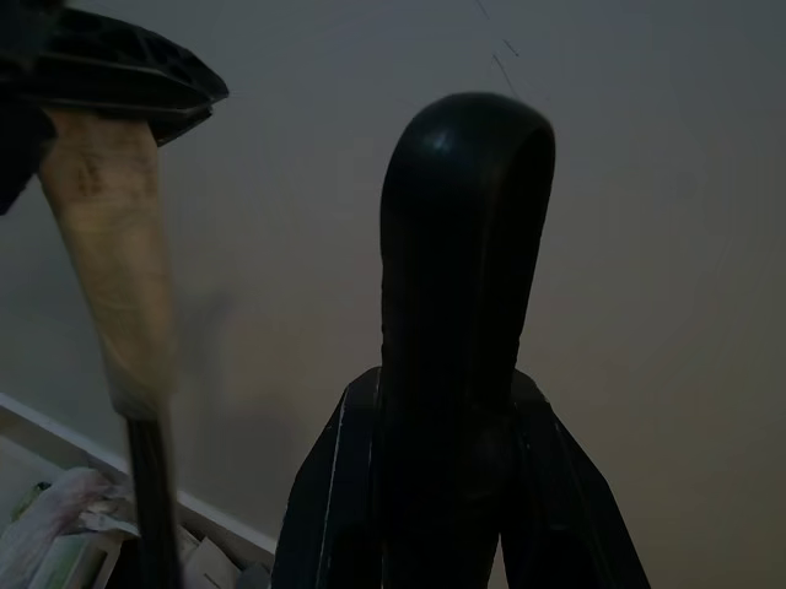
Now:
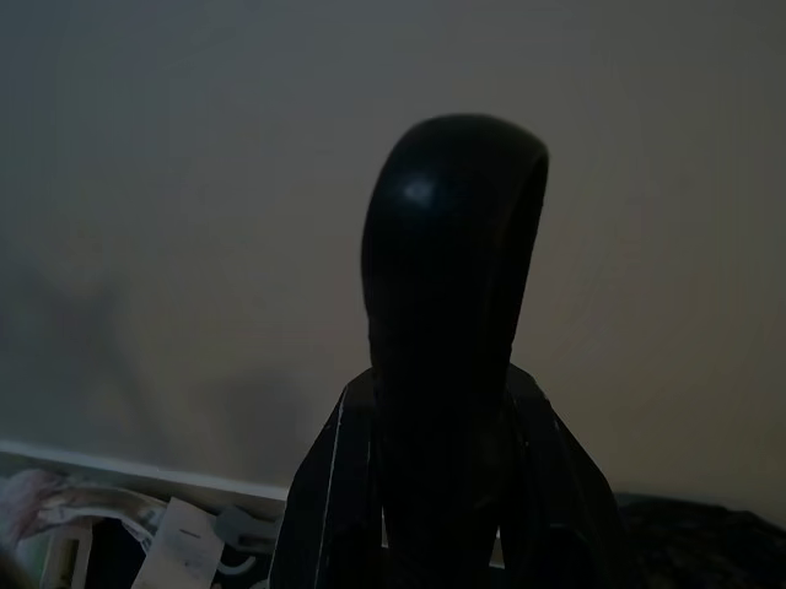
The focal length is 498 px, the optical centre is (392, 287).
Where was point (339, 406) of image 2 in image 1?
on the gripper
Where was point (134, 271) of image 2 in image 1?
[266, 321]
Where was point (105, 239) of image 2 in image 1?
[252, 287]
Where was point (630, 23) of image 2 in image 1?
out of view
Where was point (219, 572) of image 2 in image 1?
out of view
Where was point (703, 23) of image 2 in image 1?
out of view
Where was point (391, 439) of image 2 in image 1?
on the gripper
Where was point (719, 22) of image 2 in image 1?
out of view
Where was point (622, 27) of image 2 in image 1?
out of view
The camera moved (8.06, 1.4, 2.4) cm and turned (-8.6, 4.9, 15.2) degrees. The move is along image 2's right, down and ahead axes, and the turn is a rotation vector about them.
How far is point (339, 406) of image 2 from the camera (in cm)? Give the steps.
Same point in image 1: it moves with the camera, so can't triangulate
Depth ≈ 8.5 cm
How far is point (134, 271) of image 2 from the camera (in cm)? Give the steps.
Same point in image 1: (266, 321)
Lens distortion: small
Corrected for the turn = (266, 321) rotated by (8.6, -4.9, -15.2) degrees = (224, 285)
Shift in x = 224 - 134 = 90 px
Pixels from centre = 224 - 392 = -168 px
Depth = (focal length · move right - pixels from centre · move ahead) / shift = (498 · 8.06 - (-168) · 2.4) / 90 = (4013.88 - (-403.2)) / 90 = 4417.08 / 90 = 49.1 cm
